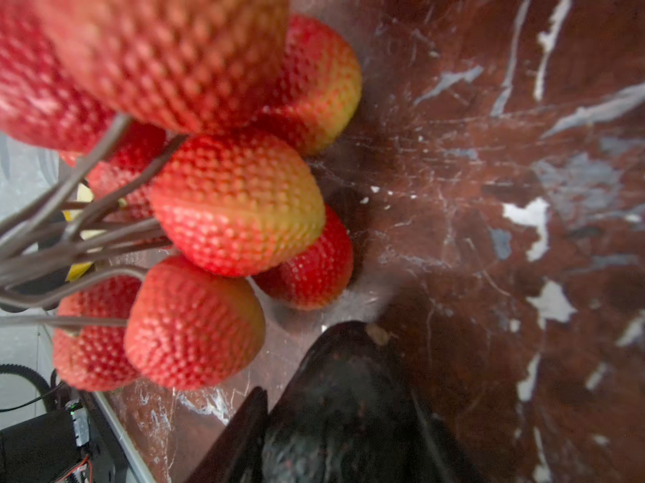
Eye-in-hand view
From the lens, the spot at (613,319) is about 6.7 centimetres away.
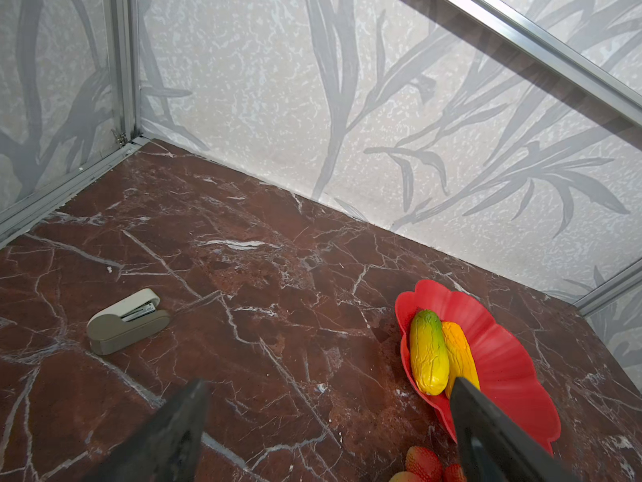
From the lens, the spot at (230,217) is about 45.5 centimetres away.
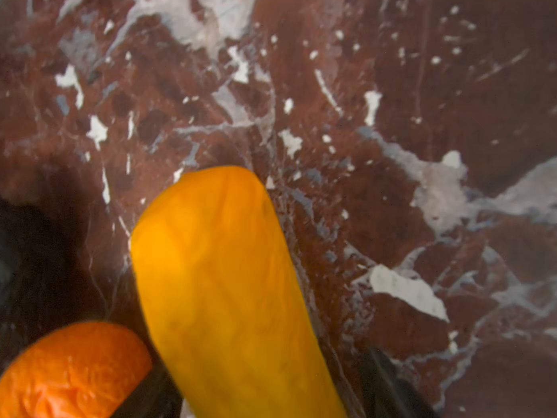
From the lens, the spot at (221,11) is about 9.4 centimetres away.
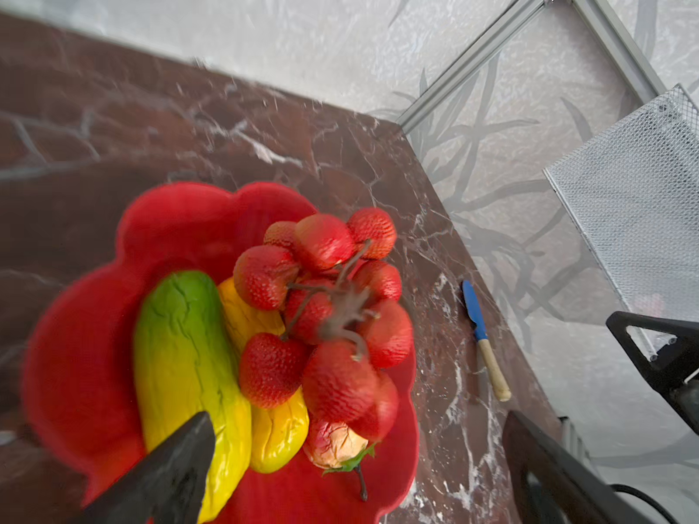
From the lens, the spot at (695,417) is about 16.9 centimetres away.
